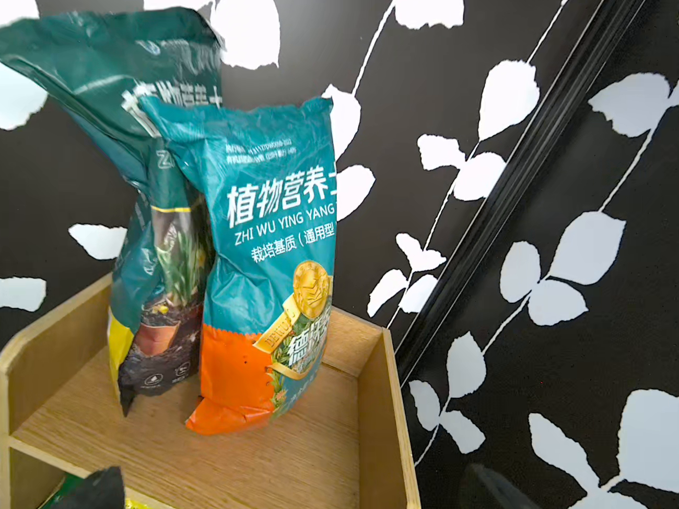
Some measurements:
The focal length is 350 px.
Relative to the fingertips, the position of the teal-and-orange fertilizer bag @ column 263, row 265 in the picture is higher.
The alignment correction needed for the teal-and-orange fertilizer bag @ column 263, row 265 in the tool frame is 23 millimeters left and 30 millimeters down.
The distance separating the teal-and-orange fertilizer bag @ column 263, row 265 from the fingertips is 210 millimeters.
